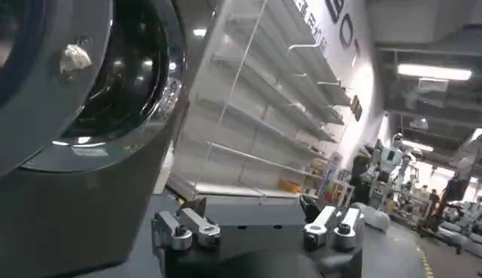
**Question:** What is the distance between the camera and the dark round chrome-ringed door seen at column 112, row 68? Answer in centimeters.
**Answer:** 71 centimeters

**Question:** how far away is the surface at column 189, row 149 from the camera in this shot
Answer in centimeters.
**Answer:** 209 centimeters

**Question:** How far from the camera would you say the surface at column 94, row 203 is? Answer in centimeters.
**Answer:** 72 centimeters

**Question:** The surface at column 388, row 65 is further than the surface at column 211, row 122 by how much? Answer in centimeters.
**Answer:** 390 centimeters

